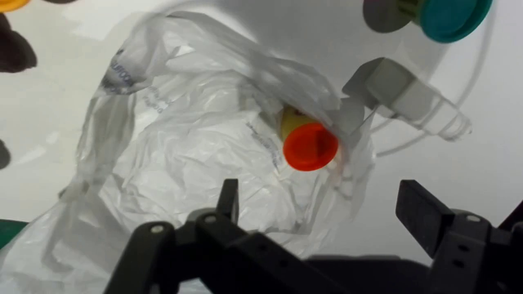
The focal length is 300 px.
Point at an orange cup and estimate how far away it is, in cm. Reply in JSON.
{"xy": [306, 141], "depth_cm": 27.4}
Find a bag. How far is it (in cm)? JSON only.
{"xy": [196, 159], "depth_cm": 32.0}
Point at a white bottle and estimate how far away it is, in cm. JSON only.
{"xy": [414, 100], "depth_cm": 25.7}
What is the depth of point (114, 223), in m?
0.327
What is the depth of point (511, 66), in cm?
31.9
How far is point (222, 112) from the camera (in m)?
0.291
